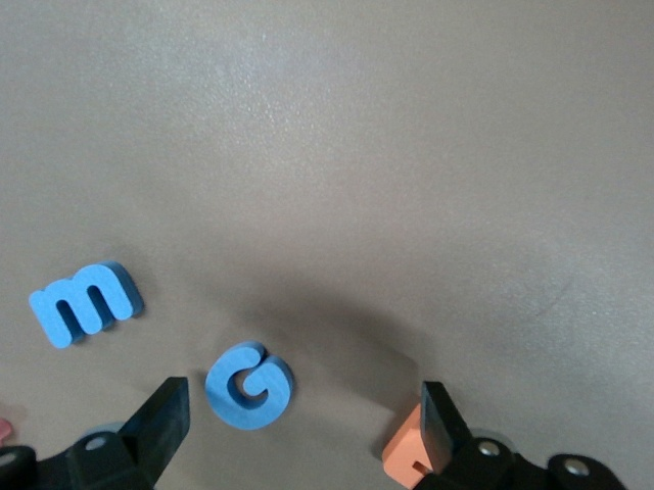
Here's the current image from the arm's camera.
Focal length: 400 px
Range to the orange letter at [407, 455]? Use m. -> 0.149 m
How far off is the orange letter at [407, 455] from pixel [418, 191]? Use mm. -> 99 mm
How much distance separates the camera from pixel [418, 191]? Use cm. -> 14.4 cm
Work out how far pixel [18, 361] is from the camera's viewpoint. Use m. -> 0.160 m
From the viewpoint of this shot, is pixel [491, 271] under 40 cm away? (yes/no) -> yes
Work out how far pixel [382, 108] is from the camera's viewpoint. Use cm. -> 14.1 cm
